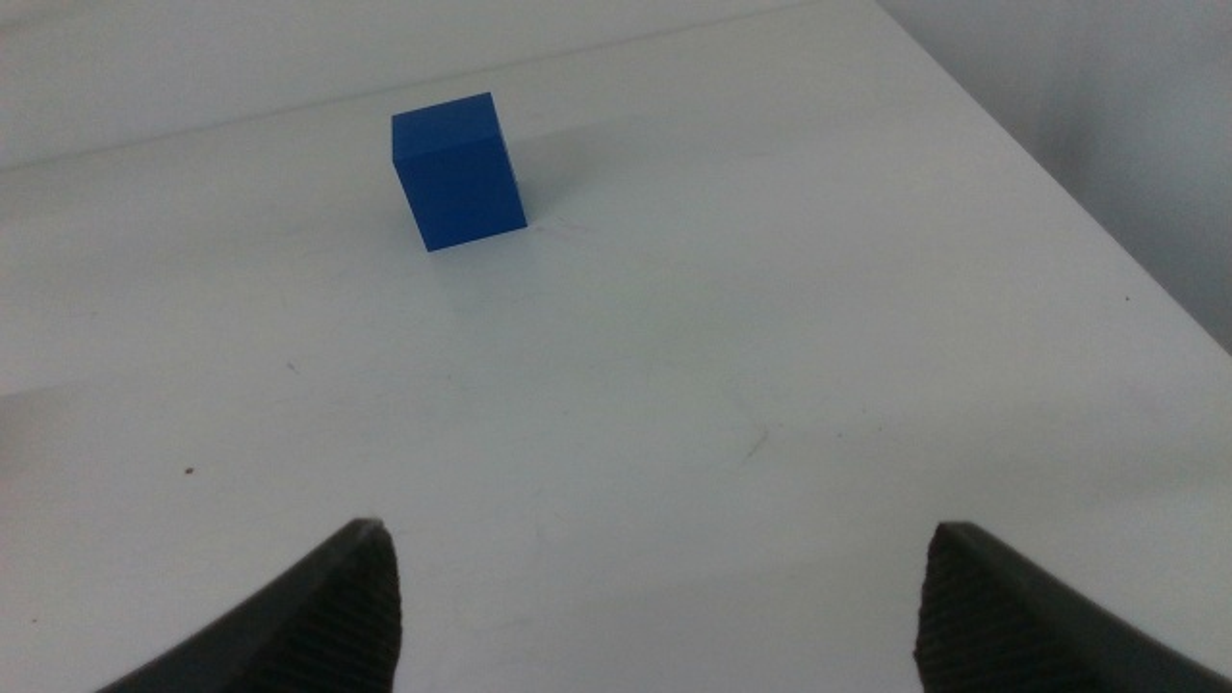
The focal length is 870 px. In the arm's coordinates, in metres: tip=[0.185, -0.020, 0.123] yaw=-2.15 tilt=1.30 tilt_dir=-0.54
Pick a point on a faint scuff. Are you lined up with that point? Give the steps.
Faint scuff: at (759, 443)
Spot straight below the gripper: below the picture
Error right in the picture ≈ 0.025 m
Error up in the picture ≈ 0.144 m
Picture right, in the arm's axes = (cos(yaw), sin(yaw)) = (cos(-2.15), sin(-2.15)) = (-0.547, -0.837)
Picture up, in the arm's axes = (-sin(yaw), cos(yaw)) = (0.837, -0.547)
Move = error right × picture right + error up × picture up = 0.025 × (-0.547, -0.837) + 0.144 × (0.837, -0.547) = (0.107, -0.100) m
Target = tip + move = (0.185, -0.020) + (0.107, -0.100) = (0.292, -0.120) m
Distance to move = √(0.107² + (-0.100)²) = 0.146 m
Lined up (within 0.02 m)? 0.146 ≥ 0.02, so no
